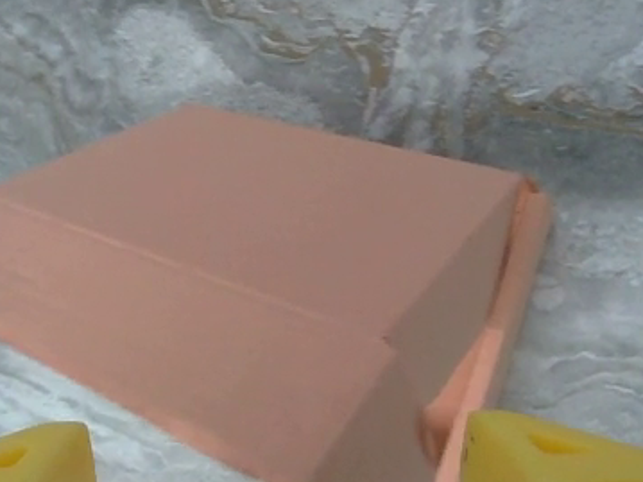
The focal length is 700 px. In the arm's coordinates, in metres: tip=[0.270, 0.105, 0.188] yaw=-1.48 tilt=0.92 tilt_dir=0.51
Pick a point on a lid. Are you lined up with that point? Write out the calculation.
Lid: pixel (231, 275)
Going straight down, the gripper lands at: (515, 451)
Gap right in the picture ≈ -0.039 m
Gap up in the picture ≈ 0.041 m
Picture right, in the arm's axes = (cos(yaw), sin(yaw)) = (cos(-1.48), sin(-1.48)) = (0.091, -0.996)
Picture up, in the arm's axes = (-sin(yaw), cos(yaw)) = (0.996, 0.091)
Move = gap right × picture right + gap up × picture up = -0.039 × (0.091, -0.996) + 0.041 × (0.996, 0.091) = (0.037, 0.043) m
Target = tip + move = (0.270, 0.105) + (0.037, 0.043) = (0.307, 0.148) m
Distance to move = √(0.037² + 0.043²) = 0.057 m
Lined up (within 0.02 m)? 0.057 ≥ 0.02, so no
